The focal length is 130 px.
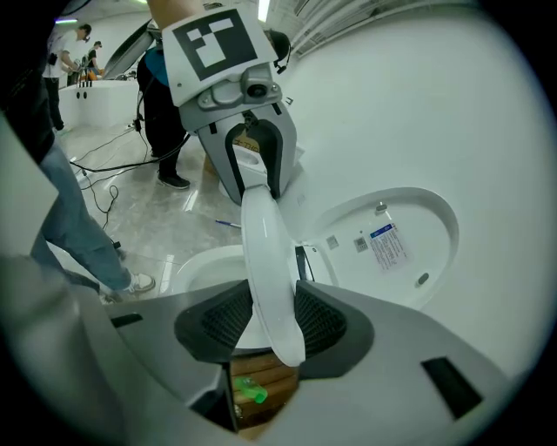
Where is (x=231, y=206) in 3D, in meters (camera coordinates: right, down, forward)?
(-0.410, -0.098, 1.150)

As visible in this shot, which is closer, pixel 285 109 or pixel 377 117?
pixel 285 109

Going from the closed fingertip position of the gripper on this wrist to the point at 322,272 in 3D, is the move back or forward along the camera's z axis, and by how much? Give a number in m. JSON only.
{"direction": "forward", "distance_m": 0.380}

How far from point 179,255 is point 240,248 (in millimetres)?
499

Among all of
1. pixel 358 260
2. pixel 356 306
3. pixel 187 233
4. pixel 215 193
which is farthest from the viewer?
pixel 215 193

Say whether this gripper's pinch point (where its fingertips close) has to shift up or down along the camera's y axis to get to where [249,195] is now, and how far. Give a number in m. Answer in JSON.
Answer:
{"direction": "up", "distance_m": 0.077}

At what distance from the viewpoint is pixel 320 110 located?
109.5cm

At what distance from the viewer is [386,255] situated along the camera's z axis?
35.1cm

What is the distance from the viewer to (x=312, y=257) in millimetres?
527

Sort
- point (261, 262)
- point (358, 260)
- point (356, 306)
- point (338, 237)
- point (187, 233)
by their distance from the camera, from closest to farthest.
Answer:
point (356, 306) < point (261, 262) < point (358, 260) < point (338, 237) < point (187, 233)

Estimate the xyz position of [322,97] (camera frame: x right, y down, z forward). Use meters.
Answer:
(0.506, -1.323, 1.117)

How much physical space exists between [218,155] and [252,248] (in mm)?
99

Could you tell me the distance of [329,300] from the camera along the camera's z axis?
0.067 m

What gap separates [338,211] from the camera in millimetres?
492

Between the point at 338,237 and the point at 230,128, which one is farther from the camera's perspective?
the point at 338,237

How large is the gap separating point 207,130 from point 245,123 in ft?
0.129

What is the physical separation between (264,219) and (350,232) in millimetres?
466

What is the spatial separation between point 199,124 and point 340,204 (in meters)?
0.483

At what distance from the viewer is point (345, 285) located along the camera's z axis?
41.7 centimetres

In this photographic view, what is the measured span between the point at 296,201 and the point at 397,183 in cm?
74.5

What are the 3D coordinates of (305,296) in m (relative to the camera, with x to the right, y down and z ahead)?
(0.021, 0.059, 0.089)

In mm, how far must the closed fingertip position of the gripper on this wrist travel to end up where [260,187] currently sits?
97

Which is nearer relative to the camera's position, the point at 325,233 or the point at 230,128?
the point at 230,128

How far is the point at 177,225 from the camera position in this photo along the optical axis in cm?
80.1

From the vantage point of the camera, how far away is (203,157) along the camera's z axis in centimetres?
134.8

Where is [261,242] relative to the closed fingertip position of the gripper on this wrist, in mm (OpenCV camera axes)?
(-5, -33, 0)

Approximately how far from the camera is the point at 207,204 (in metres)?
1.032
